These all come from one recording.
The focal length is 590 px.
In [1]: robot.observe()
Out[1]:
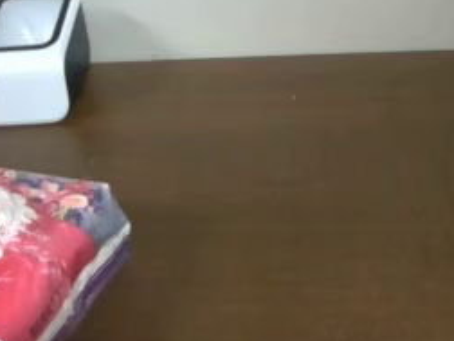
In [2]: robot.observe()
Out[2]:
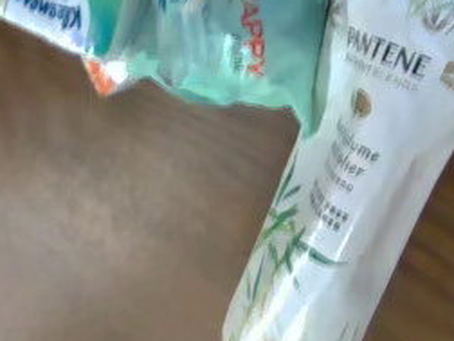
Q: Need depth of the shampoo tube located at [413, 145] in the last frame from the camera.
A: approx. 7 inches
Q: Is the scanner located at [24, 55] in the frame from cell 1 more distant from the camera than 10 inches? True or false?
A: true
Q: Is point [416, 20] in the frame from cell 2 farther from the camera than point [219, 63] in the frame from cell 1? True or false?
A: false
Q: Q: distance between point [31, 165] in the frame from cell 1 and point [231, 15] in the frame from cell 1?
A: approx. 10 inches
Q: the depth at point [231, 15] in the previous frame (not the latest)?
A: approx. 24 inches
